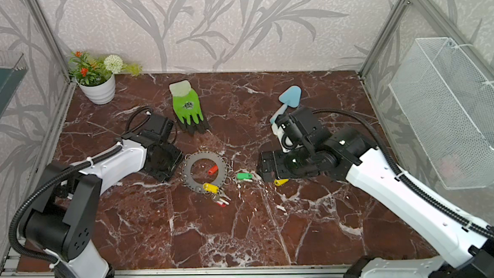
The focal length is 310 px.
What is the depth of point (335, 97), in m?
1.164
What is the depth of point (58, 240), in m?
0.454
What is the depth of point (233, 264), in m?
0.797
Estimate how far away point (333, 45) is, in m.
1.180
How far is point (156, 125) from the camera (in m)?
0.759
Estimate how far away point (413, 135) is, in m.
0.821
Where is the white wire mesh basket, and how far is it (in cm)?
(467, 129), 65.1 cm
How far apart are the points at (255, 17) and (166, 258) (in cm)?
80.1
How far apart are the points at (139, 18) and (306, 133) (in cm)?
73.3
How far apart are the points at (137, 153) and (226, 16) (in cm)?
64.0
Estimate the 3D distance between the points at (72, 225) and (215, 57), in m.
0.869
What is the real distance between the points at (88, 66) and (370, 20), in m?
0.983
